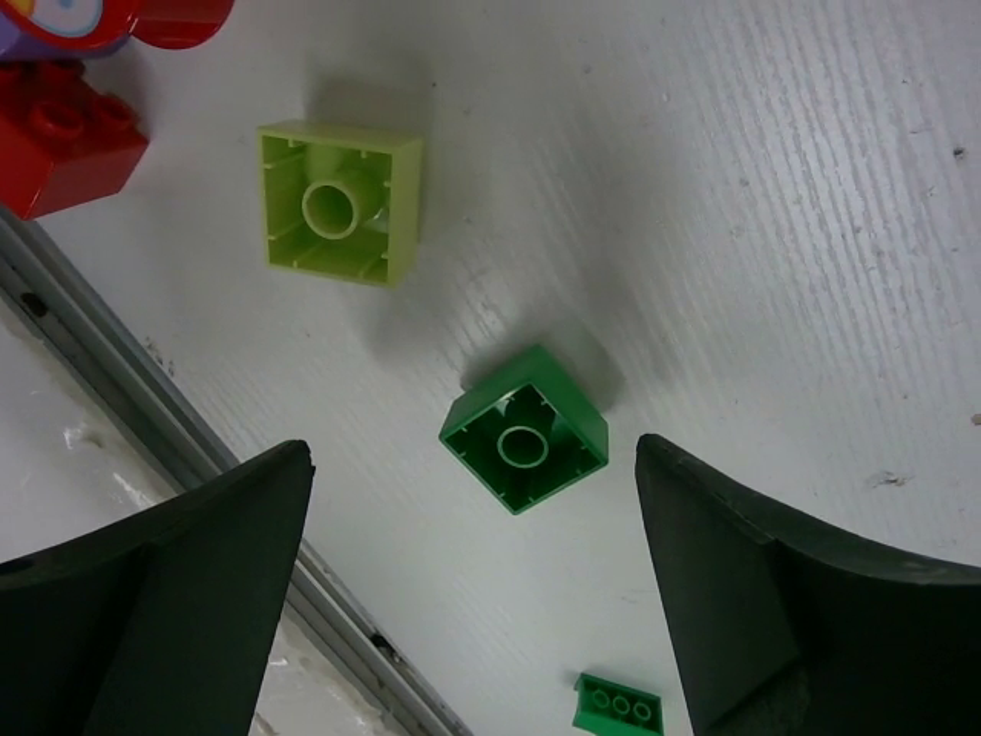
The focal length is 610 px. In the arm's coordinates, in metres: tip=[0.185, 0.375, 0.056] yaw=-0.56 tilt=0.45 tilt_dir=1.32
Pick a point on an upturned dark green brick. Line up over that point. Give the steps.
Upturned dark green brick: at (523, 428)
Where the gripper would land: (484, 412)
Offset right in the picture ≈ 0.011 m
Offset up in the picture ≈ 0.002 m
Picture right, in the arm's axes = (cos(yaw), sin(yaw)) = (cos(-0.56), sin(-0.56)) = (0.847, -0.531)
Picture up, in the arm's axes = (-sin(yaw), cos(yaw)) = (0.531, 0.847)
Move = offset right × picture right + offset up × picture up = 0.011 × (0.847, -0.531) + 0.002 × (0.531, 0.847) = (0.010, -0.004) m
New position = tip + move = (0.185, 0.375) + (0.010, -0.004) = (0.195, 0.371) m
Length of the move = √(0.010² + (-0.004)²) = 0.011 m
Lined up to begin with (within 0.02 m)? 0.011 < 0.02, so yes
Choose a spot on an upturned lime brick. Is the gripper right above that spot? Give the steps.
Upturned lime brick: at (341, 204)
Where the gripper would land: (484, 412)
Offset right in the picture ≈ -0.032 m
Offset up in the picture ≈ 0.057 m
Picture right, in the arm's axes = (cos(yaw), sin(yaw)) = (cos(-0.56), sin(-0.56)) = (0.847, -0.531)
Picture up, in the arm's axes = (-sin(yaw), cos(yaw)) = (0.531, 0.847)
Move = offset right × picture right + offset up × picture up = -0.032 × (0.847, -0.531) + 0.057 × (0.531, 0.847) = (0.003, 0.065) m
New position = tip + move = (0.185, 0.375) + (0.003, 0.065) = (0.188, 0.440) m
Length of the move = √(0.003² + 0.065²) = 0.065 m
Lined up (within 0.02 m)? 0.065 ≥ 0.02, so no
